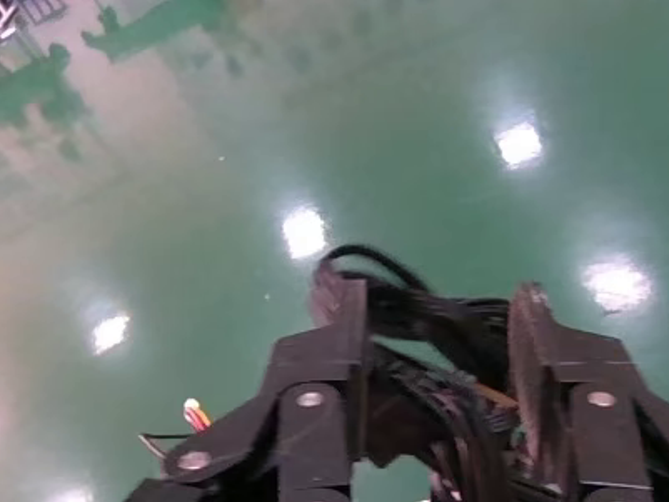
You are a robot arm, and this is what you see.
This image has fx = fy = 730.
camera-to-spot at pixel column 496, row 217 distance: 1.96 m.
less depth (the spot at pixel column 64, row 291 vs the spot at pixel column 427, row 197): The spot at pixel column 427, row 197.
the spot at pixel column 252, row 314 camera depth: 2.08 m.
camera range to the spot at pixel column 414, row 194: 2.20 m.
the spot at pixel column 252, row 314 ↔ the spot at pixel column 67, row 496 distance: 0.66 m.
